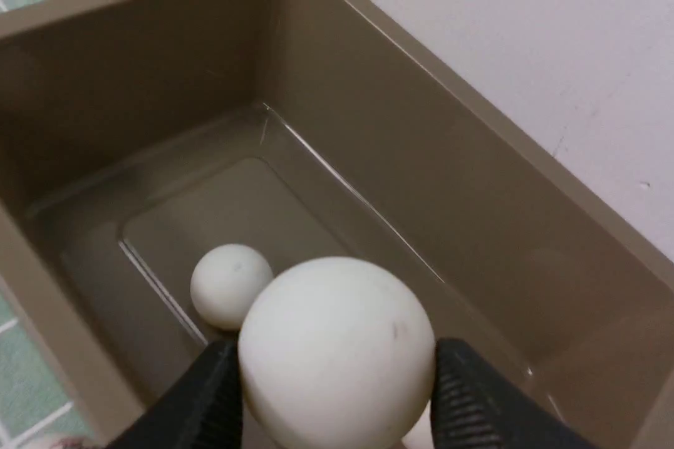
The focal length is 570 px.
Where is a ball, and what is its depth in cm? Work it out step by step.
Position in the image: (336, 342)
Edges: (238, 354), (434, 354)
Size in pixels = 434 - 238 = 196 px
Real size: about 3.8 cm
Distance from the camera = focal length * real size / size in pixels = 570 * 3.8 / 196 = 11.1 cm
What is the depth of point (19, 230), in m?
0.187
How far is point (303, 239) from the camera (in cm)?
32.5
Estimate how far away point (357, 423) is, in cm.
9.9
